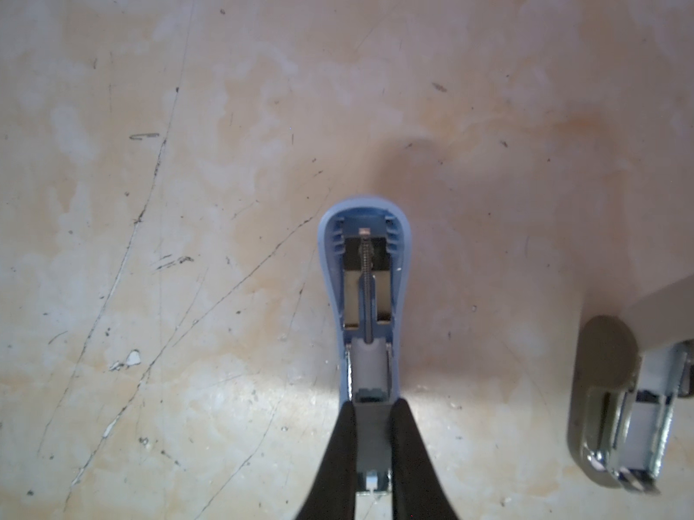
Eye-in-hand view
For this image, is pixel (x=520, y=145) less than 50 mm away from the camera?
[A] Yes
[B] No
B

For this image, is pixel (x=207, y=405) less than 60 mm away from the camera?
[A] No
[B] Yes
A

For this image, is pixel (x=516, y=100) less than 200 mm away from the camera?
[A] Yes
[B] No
A

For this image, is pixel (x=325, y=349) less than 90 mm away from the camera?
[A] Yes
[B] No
B

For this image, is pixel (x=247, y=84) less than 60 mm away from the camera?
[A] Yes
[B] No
B

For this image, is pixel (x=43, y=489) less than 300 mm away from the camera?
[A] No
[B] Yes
B

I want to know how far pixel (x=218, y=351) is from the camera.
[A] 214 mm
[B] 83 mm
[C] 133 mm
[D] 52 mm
C

